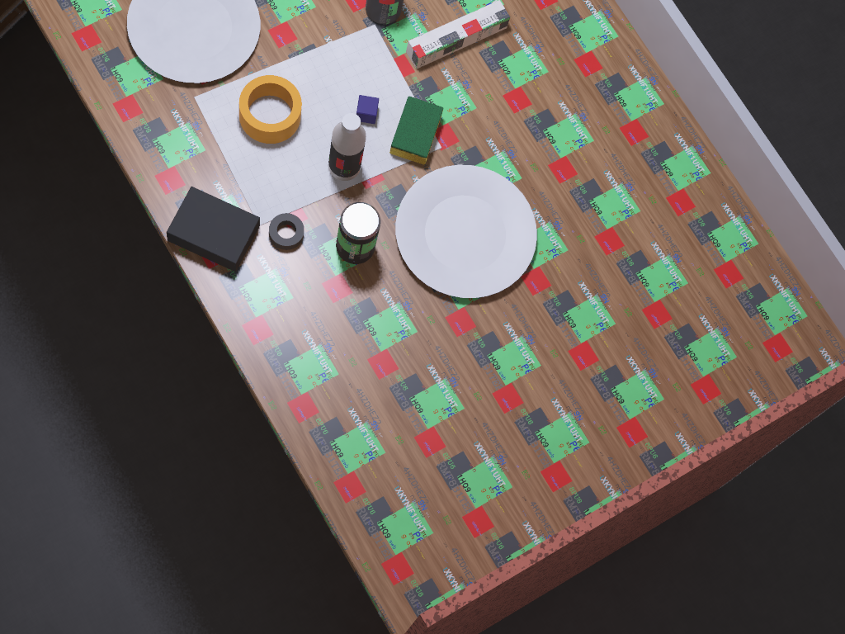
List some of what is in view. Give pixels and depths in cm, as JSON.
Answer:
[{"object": "bottle", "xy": [346, 148], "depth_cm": 260.3}, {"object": "box", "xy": [213, 229], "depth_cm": 262.9}]

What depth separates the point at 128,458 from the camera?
347.8 cm

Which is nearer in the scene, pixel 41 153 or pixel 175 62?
pixel 175 62

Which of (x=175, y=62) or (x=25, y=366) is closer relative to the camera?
(x=175, y=62)

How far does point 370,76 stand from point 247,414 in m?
1.025

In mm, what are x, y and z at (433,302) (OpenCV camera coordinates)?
(19, -24, 2676)

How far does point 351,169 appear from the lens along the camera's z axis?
8.807ft

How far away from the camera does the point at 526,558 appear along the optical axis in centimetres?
216.9

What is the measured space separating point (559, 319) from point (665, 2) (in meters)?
0.580

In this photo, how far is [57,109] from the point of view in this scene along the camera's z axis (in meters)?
3.714

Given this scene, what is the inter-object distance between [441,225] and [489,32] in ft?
1.236

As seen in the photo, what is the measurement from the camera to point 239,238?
262.9 cm

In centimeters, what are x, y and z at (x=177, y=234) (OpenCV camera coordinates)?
(-40.3, -13.5, 261.9)

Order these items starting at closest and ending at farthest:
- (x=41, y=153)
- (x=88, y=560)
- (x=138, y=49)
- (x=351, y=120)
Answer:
(x=351, y=120) → (x=138, y=49) → (x=88, y=560) → (x=41, y=153)

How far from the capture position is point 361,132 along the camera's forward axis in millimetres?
2596

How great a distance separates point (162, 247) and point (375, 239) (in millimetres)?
1147

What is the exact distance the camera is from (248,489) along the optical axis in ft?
11.435

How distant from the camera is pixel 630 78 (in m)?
2.849
